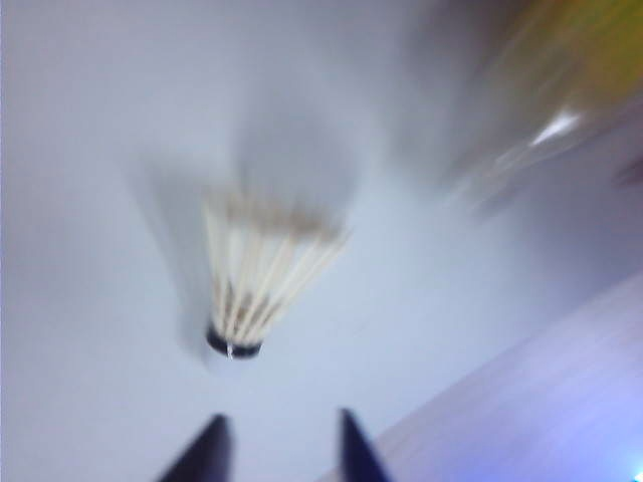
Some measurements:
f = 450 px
The surface at (x=591, y=271) sits 243 mm from the camera.
Along the camera's viewing axis, the surface at (x=437, y=366) is 243 mm out.
The surface at (x=199, y=350) has a depth from the camera of 230 mm.
From the viewpoint of this photo, the surface at (x=88, y=178) is 214 mm away.
The surface at (x=433, y=215) has a depth from the camera of 232 mm.
The surface at (x=61, y=272) sits 219 mm from the camera.
